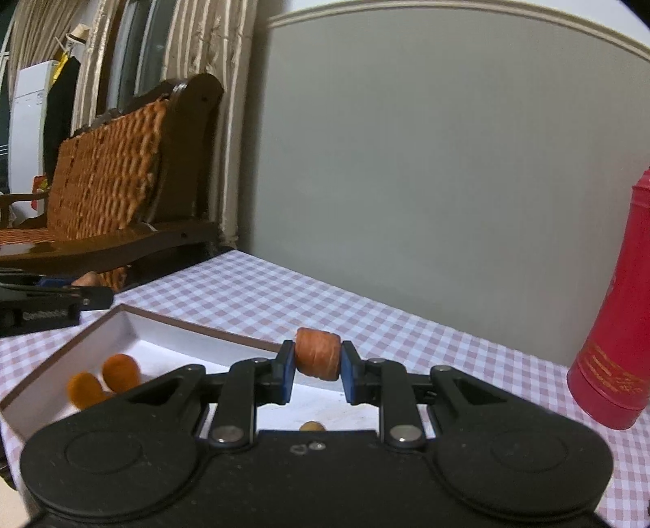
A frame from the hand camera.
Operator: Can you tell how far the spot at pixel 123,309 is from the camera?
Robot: 31.0 cm
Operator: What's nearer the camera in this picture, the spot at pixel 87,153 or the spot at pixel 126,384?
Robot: The spot at pixel 126,384
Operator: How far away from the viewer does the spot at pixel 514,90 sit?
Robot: 31.9 cm
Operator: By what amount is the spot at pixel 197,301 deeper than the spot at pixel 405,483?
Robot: 39.4 cm
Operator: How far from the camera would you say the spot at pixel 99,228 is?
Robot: 64.9 cm
